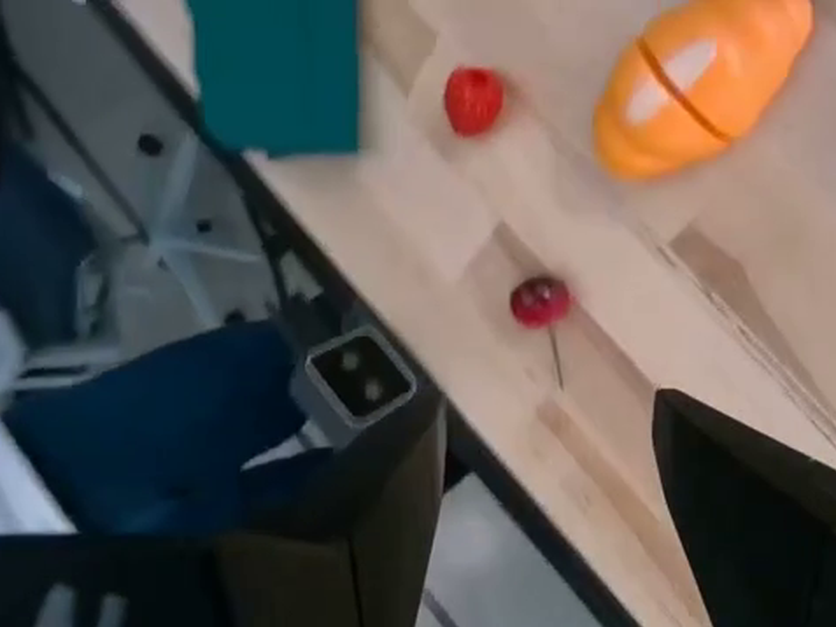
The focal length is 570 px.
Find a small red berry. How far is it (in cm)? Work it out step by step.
Position in the image: (474, 100)
Endpoints: (469, 134), (477, 68)
Size in pixels = sqrt((477 - 469)^2 + (134 - 68)^2) = 66 px
Actual size: about 2.4 cm
Depth = focal length * actual size / size in pixels = 570 * 2.4 / 66 = 20.7 cm
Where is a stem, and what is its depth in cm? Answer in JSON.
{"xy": [556, 356], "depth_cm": 24.6}
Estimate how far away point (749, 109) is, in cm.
16.2
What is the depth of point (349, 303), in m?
0.306
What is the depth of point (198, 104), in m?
0.326
